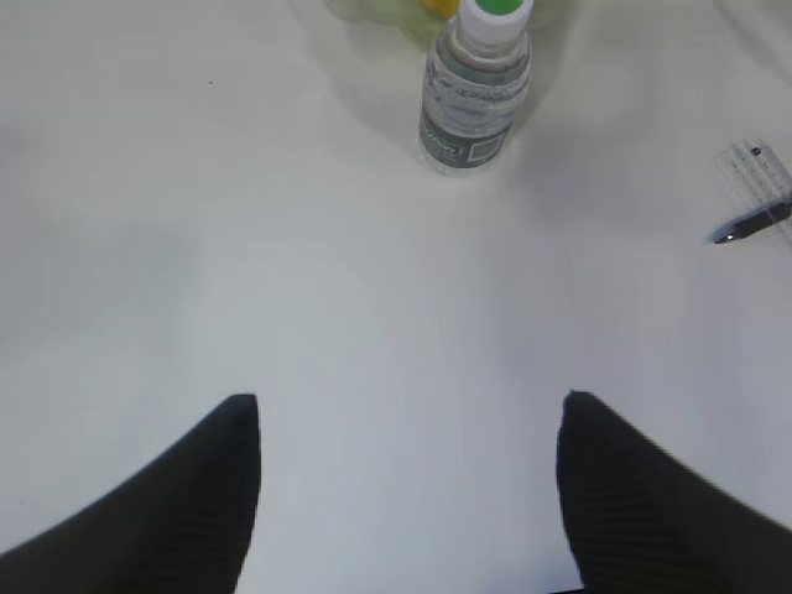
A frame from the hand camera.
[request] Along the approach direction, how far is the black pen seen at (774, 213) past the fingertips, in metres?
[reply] 0.320
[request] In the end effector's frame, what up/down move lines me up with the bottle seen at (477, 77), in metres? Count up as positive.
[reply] 0.056
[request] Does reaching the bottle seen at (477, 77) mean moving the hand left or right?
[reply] right
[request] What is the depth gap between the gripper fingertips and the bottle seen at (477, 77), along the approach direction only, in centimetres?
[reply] 23.0
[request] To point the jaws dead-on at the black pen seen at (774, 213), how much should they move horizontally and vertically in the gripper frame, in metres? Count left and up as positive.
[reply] (-0.260, -0.040)
